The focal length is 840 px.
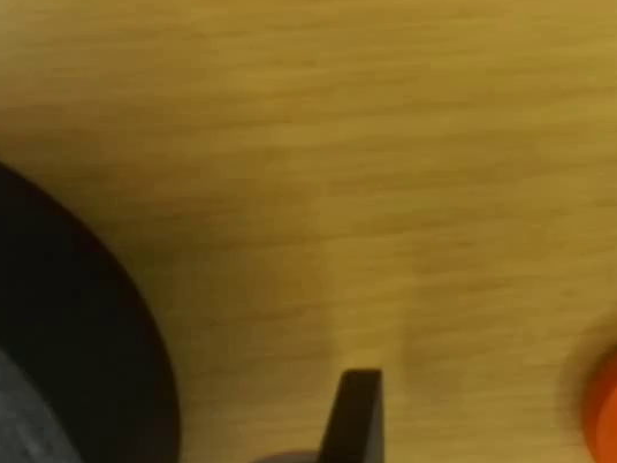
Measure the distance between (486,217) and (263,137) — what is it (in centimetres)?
4.5

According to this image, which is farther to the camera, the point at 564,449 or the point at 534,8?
the point at 564,449

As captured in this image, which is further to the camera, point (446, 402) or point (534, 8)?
point (446, 402)

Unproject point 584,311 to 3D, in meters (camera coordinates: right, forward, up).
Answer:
(0.056, 0.167, -0.016)

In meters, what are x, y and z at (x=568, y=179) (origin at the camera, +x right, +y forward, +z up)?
(0.050, 0.159, 0.010)

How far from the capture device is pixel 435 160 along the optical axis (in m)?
0.160

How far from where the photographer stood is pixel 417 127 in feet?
0.522

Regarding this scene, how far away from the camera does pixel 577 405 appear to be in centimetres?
17.3

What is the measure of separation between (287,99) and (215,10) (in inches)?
0.76

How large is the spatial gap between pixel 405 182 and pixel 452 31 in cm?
2.9

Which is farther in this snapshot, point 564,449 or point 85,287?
point 564,449

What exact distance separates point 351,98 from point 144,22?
1.50 inches

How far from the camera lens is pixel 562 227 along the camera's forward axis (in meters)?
0.162

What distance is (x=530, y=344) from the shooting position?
0.170m

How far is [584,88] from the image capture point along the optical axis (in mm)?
154

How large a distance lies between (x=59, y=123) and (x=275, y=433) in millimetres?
74

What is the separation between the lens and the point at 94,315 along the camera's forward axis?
5.96 inches

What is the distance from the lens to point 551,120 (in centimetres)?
15.6

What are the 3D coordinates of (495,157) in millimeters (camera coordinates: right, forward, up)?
(36, 159, 14)

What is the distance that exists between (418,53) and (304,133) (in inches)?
1.01

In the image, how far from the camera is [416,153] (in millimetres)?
160
